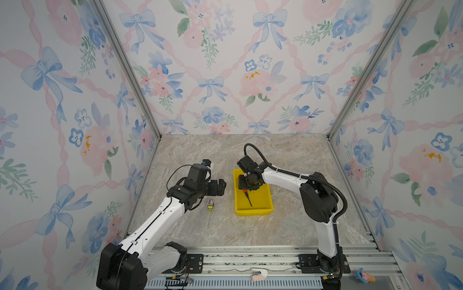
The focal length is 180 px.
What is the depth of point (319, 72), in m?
0.926
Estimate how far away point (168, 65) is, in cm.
90.2
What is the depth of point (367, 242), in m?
0.814
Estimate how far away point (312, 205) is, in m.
0.526
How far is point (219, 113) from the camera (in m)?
1.125
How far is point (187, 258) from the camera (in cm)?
76.9
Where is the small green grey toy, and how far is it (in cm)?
(210, 203), 88.9 cm
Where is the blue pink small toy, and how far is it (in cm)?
(360, 274), 70.4 cm
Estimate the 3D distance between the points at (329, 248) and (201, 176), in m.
0.505
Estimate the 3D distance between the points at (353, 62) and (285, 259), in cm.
97.8
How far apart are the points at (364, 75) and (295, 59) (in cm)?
36.2
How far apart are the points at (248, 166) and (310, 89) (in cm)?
59.3
